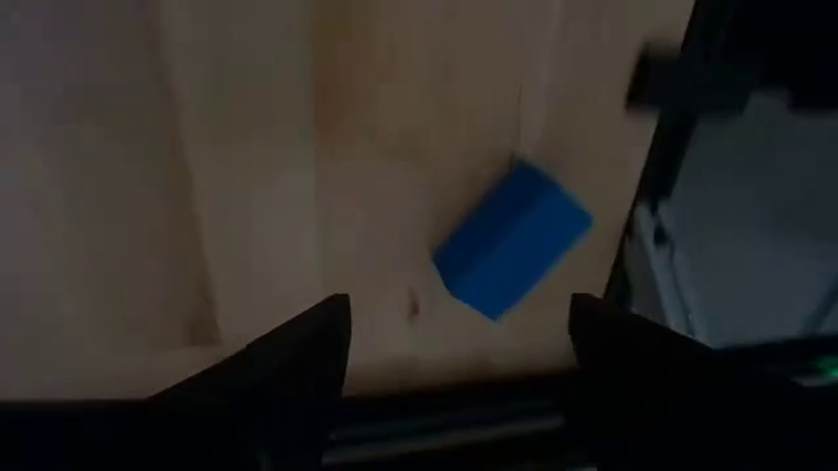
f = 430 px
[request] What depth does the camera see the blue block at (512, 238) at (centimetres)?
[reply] 18.6 centimetres
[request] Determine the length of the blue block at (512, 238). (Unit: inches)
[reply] 2.6 inches
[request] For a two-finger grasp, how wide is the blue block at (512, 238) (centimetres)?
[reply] 4.6 centimetres
